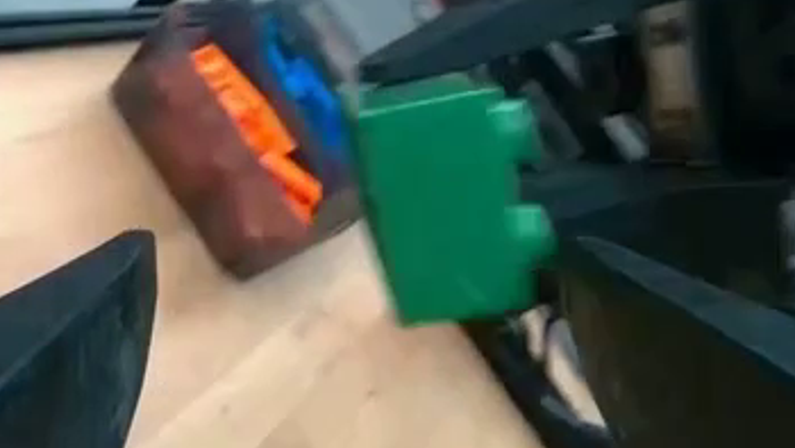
TCP delta to the green block located at (446,137): right: 1.2 cm; up: 2.0 cm; forward: 0.5 cm
